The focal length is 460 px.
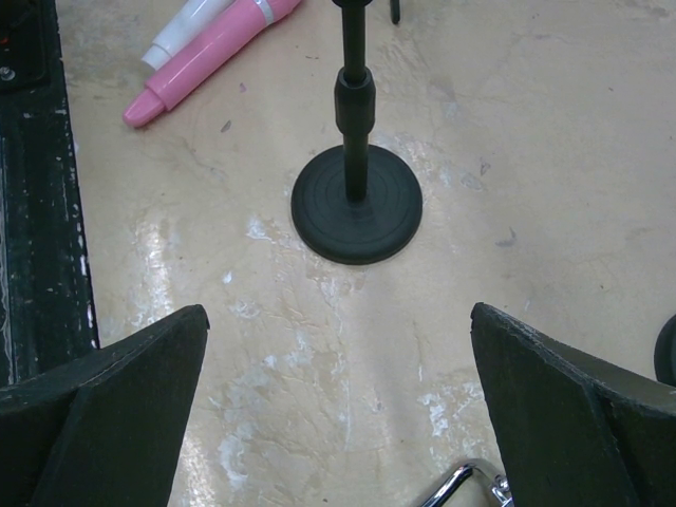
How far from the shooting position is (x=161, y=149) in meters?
0.423

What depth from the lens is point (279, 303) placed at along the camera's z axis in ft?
1.186

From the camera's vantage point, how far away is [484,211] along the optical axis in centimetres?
38.6

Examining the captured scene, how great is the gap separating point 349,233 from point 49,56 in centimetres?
36.6

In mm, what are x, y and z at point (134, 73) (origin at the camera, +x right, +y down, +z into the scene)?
(-204, -180, 460)

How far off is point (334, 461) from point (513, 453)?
0.230 metres

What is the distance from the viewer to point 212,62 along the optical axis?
43.4 centimetres

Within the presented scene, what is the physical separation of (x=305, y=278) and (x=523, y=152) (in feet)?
0.735

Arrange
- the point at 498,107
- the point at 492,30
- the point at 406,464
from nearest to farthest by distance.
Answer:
1. the point at 406,464
2. the point at 498,107
3. the point at 492,30

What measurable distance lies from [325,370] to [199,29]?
0.348 m

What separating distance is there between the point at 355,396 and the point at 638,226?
27.2 centimetres

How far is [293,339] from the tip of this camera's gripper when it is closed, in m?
0.208

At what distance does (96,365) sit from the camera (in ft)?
0.307

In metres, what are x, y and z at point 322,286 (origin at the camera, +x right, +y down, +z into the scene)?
(-0.012, 0.027, 0.366)

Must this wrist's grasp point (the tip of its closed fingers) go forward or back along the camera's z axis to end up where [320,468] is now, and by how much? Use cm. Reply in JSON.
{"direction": "forward", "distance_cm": 16.6}

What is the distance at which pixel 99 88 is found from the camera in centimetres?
45.5

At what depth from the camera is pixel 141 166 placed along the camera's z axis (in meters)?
0.416

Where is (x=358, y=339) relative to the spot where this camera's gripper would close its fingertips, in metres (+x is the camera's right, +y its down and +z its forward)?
(0.017, 0.037, 0.200)

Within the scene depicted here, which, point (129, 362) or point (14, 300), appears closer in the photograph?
point (129, 362)

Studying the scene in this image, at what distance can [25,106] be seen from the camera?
17.46 inches

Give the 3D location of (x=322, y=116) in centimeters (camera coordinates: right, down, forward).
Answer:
(-1.4, -12.7, 43.0)

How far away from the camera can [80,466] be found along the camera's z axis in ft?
0.258

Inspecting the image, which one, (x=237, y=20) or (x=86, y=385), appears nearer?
(x=86, y=385)

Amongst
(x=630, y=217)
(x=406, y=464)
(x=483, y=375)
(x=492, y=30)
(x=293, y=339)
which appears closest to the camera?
(x=483, y=375)

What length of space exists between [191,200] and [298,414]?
203 millimetres

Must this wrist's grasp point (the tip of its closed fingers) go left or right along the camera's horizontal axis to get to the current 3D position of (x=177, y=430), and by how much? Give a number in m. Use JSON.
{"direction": "left", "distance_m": 0.042}

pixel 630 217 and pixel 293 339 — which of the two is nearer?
pixel 293 339
